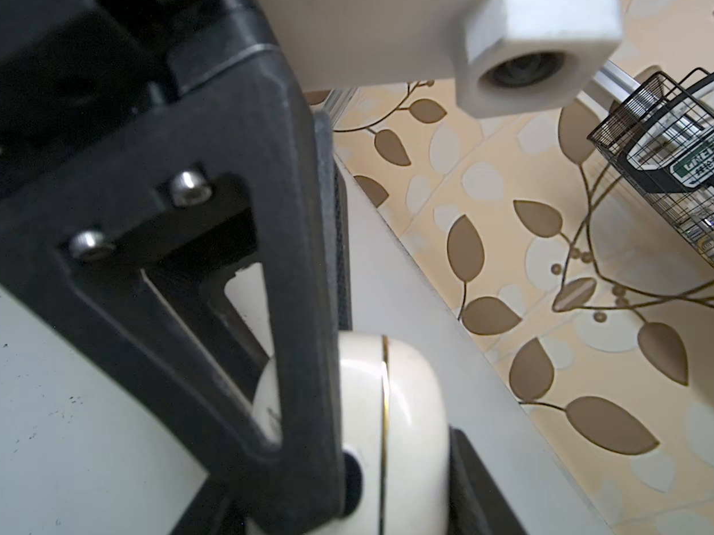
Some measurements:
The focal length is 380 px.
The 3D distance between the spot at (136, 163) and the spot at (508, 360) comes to 72.2 cm.
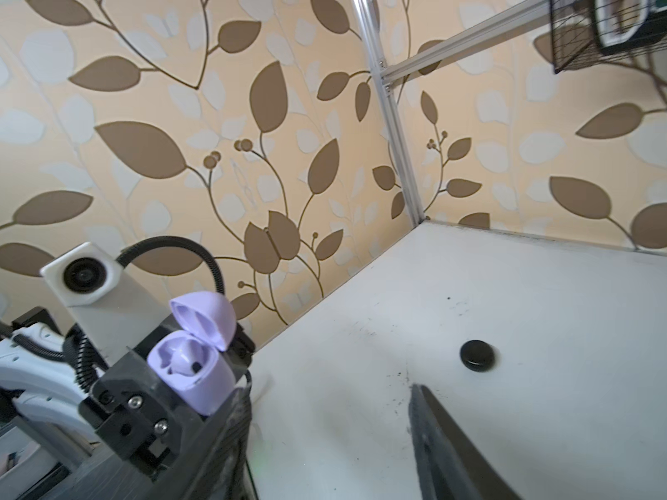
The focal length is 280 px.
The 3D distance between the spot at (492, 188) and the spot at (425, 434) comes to 75.1 cm.
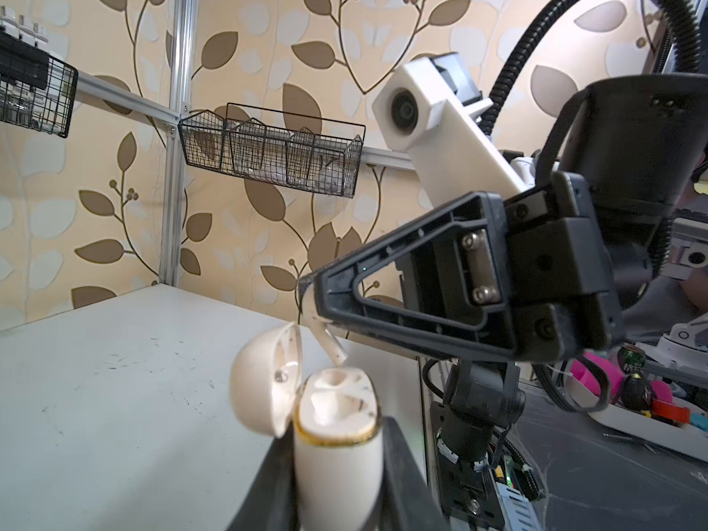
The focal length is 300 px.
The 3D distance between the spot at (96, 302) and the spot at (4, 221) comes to 23.3 cm.
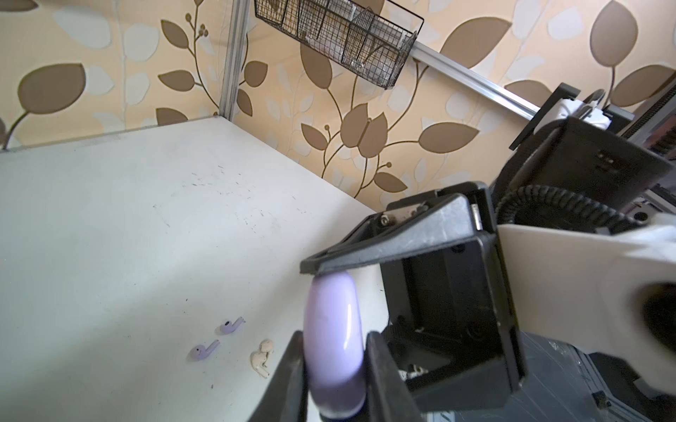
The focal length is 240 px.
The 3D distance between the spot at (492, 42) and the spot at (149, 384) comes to 84.5 cm.
